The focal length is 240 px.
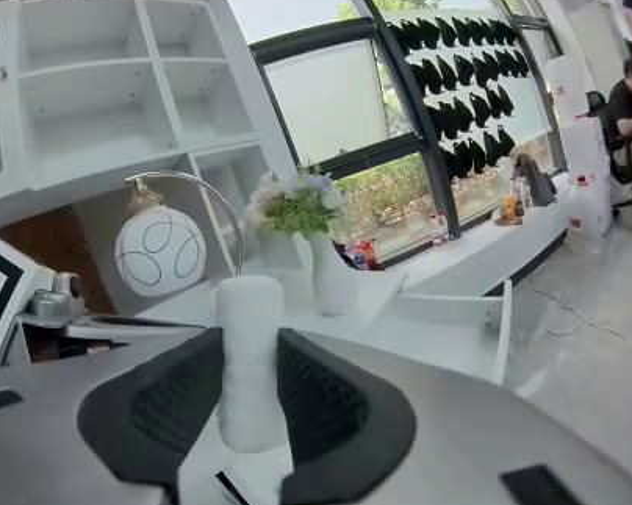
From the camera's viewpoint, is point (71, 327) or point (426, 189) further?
point (426, 189)

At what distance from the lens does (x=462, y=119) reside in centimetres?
150.3

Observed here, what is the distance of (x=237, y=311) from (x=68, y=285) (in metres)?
0.146

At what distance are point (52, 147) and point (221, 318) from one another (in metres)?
0.892

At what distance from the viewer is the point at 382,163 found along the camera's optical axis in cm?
139.6

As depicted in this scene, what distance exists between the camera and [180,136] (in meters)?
0.535

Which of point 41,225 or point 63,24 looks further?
point 41,225

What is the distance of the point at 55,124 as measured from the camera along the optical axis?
0.395 m

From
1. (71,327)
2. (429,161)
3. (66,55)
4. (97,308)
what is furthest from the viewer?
(429,161)

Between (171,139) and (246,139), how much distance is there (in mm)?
249

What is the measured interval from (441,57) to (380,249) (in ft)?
4.903

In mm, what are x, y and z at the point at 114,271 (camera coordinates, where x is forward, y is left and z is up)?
(933, 999, -134)

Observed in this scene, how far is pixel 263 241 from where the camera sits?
97.3cm

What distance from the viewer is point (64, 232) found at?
0.732 metres

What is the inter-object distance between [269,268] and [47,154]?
942 millimetres

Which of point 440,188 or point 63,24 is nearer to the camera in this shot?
point 63,24

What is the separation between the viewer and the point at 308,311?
61.5 cm

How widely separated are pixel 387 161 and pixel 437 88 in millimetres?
732

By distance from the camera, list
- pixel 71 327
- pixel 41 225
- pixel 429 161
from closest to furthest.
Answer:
pixel 71 327
pixel 41 225
pixel 429 161

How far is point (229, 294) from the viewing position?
11.1 centimetres

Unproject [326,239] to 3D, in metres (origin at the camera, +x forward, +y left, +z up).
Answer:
(0.525, -0.023, 0.027)

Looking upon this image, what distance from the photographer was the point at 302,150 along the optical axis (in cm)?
138.6

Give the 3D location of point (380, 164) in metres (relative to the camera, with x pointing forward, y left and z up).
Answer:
(1.404, -0.409, 0.514)
